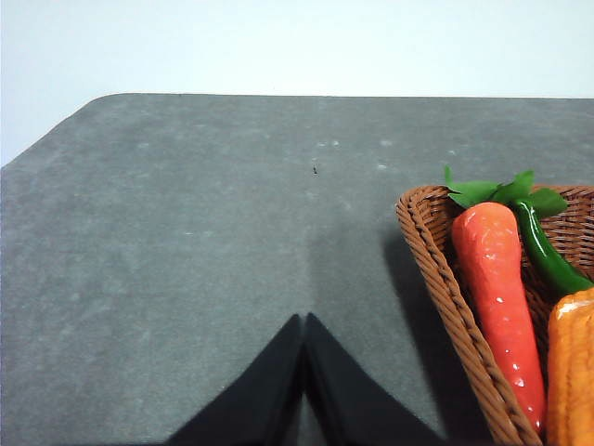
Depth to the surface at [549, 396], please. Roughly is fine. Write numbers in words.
twenty centimetres
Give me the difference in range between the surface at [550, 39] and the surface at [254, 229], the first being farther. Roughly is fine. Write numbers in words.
thirty-one centimetres
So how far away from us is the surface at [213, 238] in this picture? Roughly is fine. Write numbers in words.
thirty-seven centimetres
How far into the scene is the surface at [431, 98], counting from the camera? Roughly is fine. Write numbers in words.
seventy-four centimetres
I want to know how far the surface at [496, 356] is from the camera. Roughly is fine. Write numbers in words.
twenty-three centimetres
